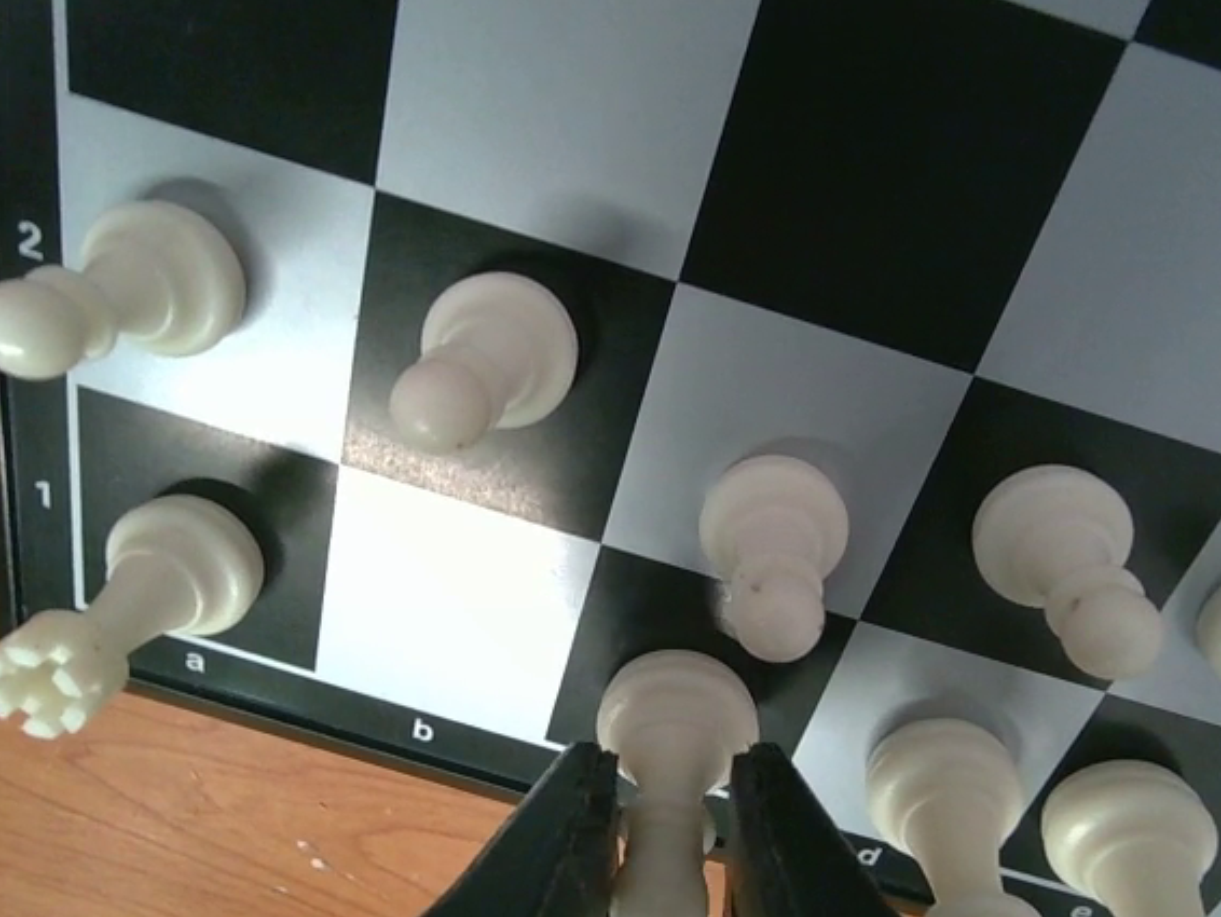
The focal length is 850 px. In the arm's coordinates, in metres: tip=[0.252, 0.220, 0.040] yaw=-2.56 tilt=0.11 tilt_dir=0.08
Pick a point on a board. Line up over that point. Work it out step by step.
Board: pixel (926, 238)
Spot straight below the gripper: (683, 775)
Error right in the image ~ 0.023 m
Error up in the image ~ 0.058 m
Image right, in the arm's axes = (cos(yaw), sin(yaw)) = (cos(-2.56), sin(-2.56)) = (-0.836, -0.549)
Image up, in the arm's axes = (-sin(yaw), cos(yaw)) = (0.549, -0.836)
Move = error right * image right + error up * image up = 0.023 * (-0.836, -0.549) + 0.058 * (0.549, -0.836) = (0.013, -0.061) m
Goal = tip + move = (0.252, 0.220) + (0.013, -0.061) = (0.265, 0.159) m
Length of the move = sqrt(0.013**2 + (-0.061)**2) = 0.062 m
Lined up before moving (within 0.02 m)? 0.062 >= 0.02, so no
